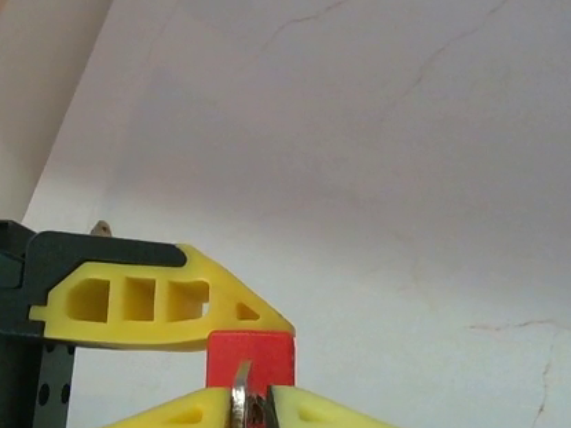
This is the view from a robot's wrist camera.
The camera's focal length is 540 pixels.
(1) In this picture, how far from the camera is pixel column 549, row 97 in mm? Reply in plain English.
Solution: From the lens, pixel column 549, row 97 is about 268 mm away.
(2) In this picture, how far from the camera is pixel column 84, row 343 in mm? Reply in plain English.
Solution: From the lens, pixel column 84, row 343 is about 133 mm away.
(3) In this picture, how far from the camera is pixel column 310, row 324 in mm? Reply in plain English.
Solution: From the lens, pixel column 310, row 324 is about 316 mm away.
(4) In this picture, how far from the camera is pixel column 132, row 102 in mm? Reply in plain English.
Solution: From the lens, pixel column 132, row 102 is about 586 mm away.
